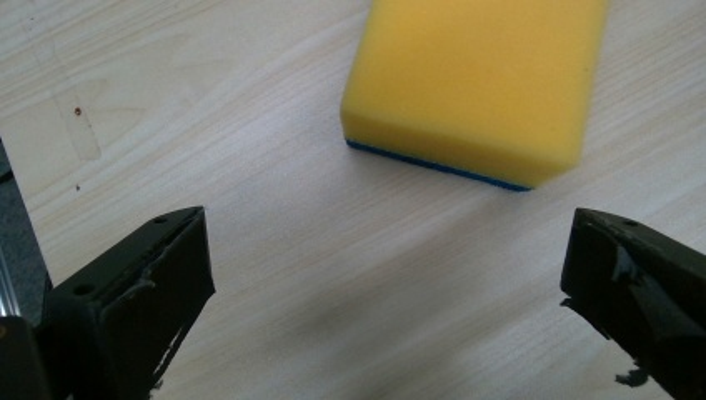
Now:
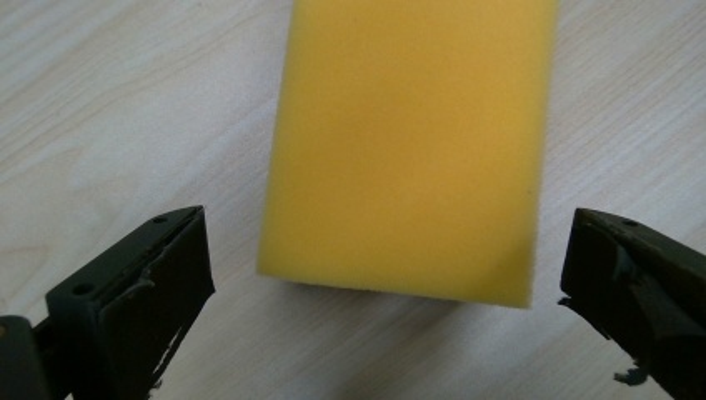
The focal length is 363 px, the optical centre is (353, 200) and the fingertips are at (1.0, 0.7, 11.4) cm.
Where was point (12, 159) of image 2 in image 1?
[133, 36]
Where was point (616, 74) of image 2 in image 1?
[668, 26]
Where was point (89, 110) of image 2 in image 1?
[202, 6]
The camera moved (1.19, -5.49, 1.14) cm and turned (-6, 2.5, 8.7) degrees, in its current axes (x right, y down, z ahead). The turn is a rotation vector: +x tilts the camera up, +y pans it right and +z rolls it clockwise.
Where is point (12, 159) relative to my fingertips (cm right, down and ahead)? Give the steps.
In image 1: (133, 36)
Lens distortion: small
With the camera's turn undone = (133, 36) rotated by (6, -2.5, -8.7) degrees = (71, 22)
Parallax in y = 22 - 159 = -137 px
Pixels from centre = 22 - 200 = -178 px
Depth = (focal length * move down - pixels from centre * move ahead) / parallax = (363 * (-5.49) - (-178) * 1.14) / (-137) = (-1992.87 - (-202.92)) / (-137) = -1789.95 / (-137) = 13.1 cm
Right of the camera = (x - centre x) * depth / focal length = (12 - 353) * 13.1 / 363 = -12.3 cm
Down from the camera = (y - centre y) * depth / focal length = (159 - 200) * 13.1 / 363 = -1.5 cm
Offset = (right, down, depth) - fingertips = (-12.3, -1.5, 13.1) - (1.0, 0.7, 11.4) = (-13.3, -2.2, 1.7) cm
Between the fingers? no
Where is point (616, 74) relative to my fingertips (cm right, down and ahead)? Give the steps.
In image 1: (668, 26)
Lens distortion: small
With the camera's turn undone = (668, 26) rotated by (6, -2.5, -8.7) degrees = (627, -63)
Parallax in y = -63 - 74 = -137 px
Pixels from centre = -63 - 200 = -263 px
Depth = (focal length * move down - pixels from centre * move ahead) / parallax = (363 * (-5.49) - (-263) * 1.14) / (-137) = (-1992.87 - (-299.82)) / (-137) = -1693.05 / (-137) = 12.4 cm
Right of the camera ~ 9.2 cm
Down from the camera ~ -4.3 cm
Offset = (right, down, depth) - fingertips = (9.2, -4.3, 12.4) - (1.0, 0.7, 11.4) = (8.2, -5.0, 1.0) cm
Between the fingers? no
